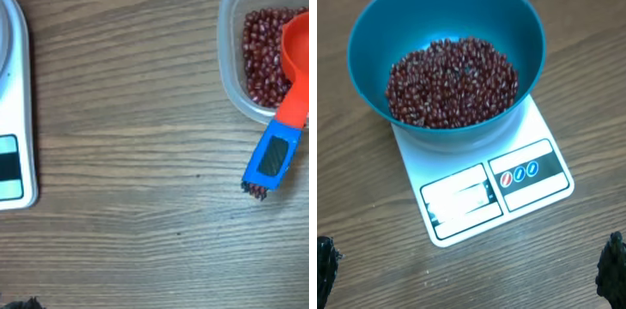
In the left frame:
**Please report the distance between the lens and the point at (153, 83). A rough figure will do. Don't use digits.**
Three hundred ninety millimetres

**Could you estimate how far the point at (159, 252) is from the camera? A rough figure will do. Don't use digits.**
Three hundred sixty-nine millimetres

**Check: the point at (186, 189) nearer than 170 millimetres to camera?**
No

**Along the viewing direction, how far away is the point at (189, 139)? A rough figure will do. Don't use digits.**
Three hundred seventy-three millimetres

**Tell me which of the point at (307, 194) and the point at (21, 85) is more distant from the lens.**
The point at (21, 85)

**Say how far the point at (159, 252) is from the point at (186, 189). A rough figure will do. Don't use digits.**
Fifty-eight millimetres

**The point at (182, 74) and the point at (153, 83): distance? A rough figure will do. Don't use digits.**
Twenty-seven millimetres

